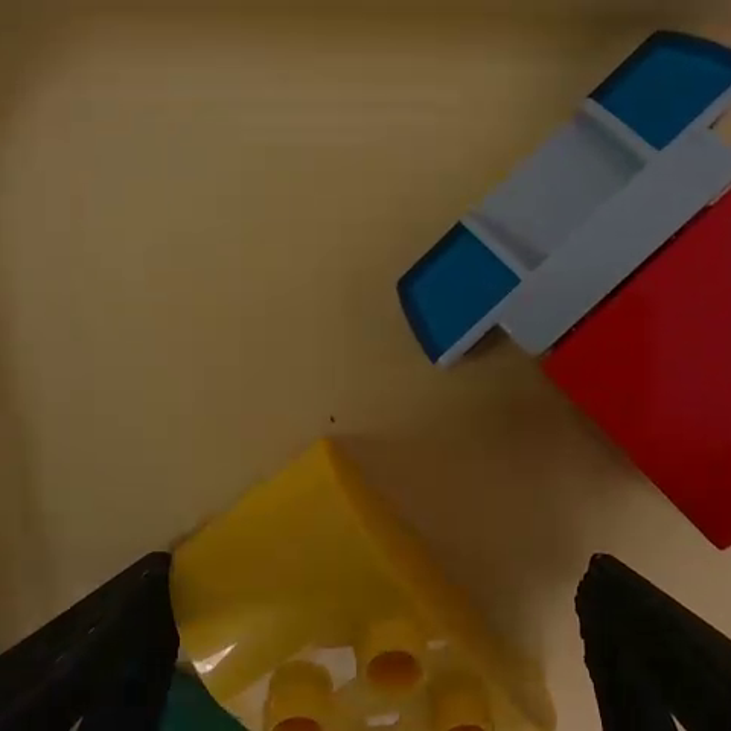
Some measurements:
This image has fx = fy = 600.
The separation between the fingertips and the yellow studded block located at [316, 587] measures 1.6 cm.
